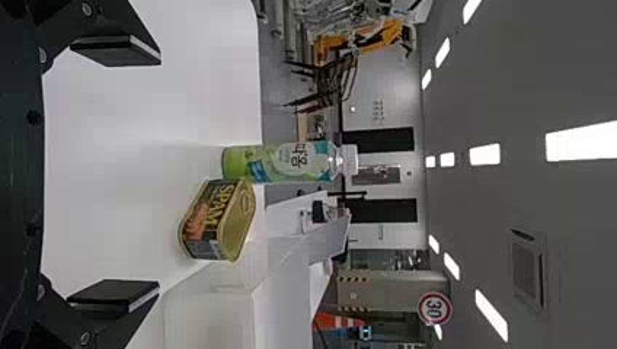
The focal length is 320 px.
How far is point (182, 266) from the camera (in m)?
0.330
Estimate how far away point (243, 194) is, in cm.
37.6
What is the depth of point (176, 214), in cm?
32.4
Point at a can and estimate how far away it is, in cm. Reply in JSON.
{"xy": [217, 221], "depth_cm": 32.3}
